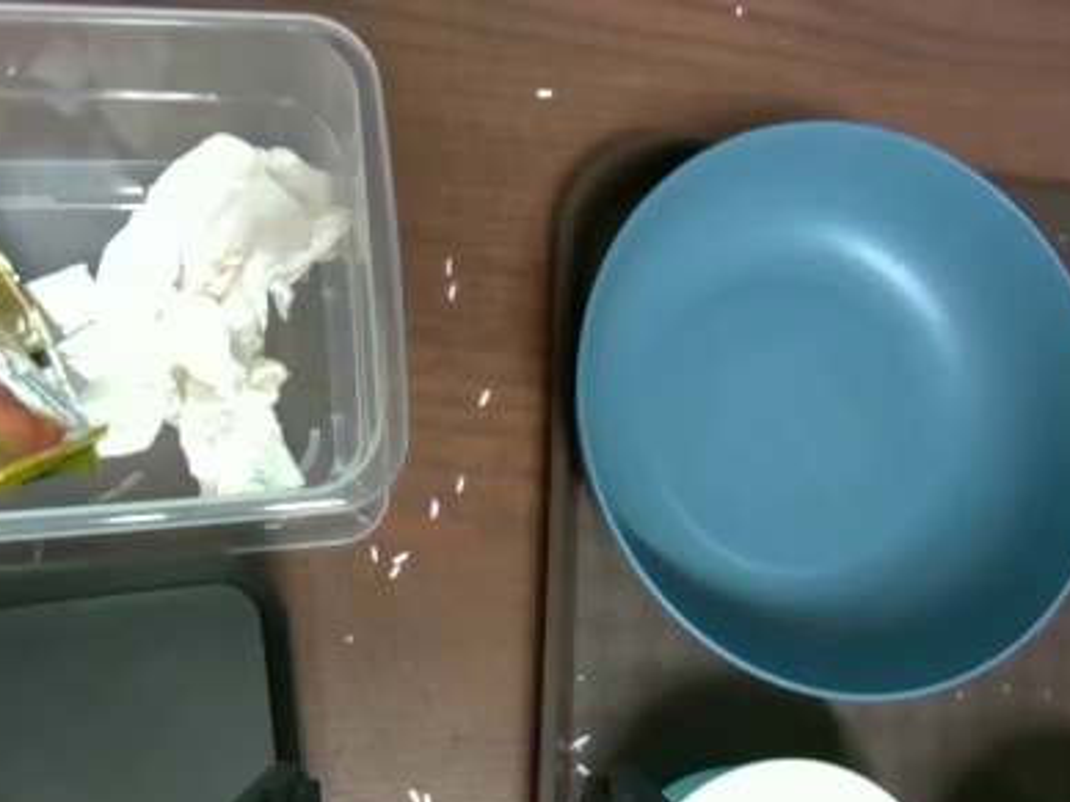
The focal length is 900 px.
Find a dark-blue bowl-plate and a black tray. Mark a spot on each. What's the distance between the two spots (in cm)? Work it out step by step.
Dark-blue bowl-plate: pixel (848, 423), depth ~ 35.3 cm
Black tray: pixel (1038, 742), depth ~ 35.5 cm
Difference in the image plane ~ 14.9 cm
Depth difference = 35.5 - 35.3 = 0.2 cm
Total distance = sqrt(difference in the image plane**2 + depth difference**2) = sqrt(14.9**2 + 0.2**2) = 14.9 cm
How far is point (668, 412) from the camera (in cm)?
34.1
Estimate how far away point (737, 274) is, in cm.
34.9
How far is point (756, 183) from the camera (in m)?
0.33
